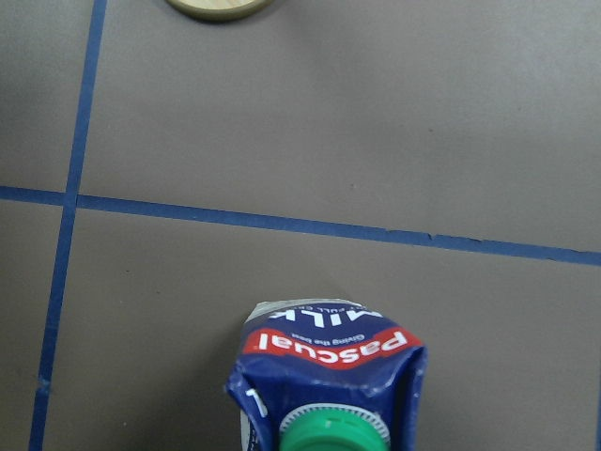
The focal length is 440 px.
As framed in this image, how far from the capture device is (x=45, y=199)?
32.4 cm

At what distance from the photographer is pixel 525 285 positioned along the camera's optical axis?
315 mm

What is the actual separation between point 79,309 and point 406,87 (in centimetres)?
29.1

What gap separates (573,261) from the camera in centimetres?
31.6

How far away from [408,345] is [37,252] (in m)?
0.276

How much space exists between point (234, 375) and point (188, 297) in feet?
0.501

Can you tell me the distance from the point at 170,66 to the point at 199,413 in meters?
0.257

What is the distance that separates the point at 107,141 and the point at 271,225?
138 mm

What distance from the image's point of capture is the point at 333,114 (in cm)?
32.5

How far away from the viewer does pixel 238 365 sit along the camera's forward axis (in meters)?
0.178

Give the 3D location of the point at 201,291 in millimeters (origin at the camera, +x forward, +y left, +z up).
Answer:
(318, 72, -46)

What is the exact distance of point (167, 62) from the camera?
32.9 centimetres

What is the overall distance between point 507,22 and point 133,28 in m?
0.283

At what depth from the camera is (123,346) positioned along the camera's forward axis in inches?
12.44

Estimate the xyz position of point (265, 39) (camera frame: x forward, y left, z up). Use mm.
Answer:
(329, 27, 142)

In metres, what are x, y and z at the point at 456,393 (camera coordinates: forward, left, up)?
(0.311, -0.111, -0.118)

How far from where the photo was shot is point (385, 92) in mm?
326

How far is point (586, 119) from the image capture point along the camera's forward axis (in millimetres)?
322
